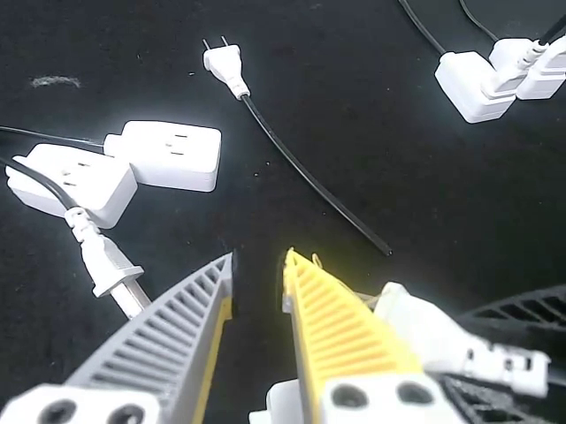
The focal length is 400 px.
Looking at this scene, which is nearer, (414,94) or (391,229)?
(391,229)

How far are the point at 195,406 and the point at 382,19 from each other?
1.053 ft

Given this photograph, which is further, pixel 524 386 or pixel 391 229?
pixel 391 229

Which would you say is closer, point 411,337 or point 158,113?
point 411,337

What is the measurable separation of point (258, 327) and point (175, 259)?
4.9 centimetres

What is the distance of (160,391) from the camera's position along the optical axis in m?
0.075

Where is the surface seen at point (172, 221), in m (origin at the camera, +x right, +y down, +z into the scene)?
(-0.049, 0.007, 0.196)

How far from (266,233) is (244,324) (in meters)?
0.047

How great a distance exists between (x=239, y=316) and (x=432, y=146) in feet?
0.527

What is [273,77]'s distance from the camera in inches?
10.48

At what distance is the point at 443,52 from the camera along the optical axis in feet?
0.998

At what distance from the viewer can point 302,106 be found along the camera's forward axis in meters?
0.254

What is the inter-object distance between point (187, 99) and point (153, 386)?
197 millimetres

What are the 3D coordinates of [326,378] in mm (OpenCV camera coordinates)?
(11, 34, 79)

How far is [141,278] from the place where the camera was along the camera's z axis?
17.8cm

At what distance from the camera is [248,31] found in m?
0.290

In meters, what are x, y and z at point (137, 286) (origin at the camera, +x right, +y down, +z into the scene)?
(-0.056, 0.033, 0.166)

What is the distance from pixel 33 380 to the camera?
0.493 ft

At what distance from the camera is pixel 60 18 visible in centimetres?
27.0

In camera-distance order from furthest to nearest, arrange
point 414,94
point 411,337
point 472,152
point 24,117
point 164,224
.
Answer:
point 414,94 > point 472,152 > point 24,117 > point 164,224 > point 411,337

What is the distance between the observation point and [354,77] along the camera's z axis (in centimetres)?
27.7

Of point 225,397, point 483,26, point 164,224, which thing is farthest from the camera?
point 483,26

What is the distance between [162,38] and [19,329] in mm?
199
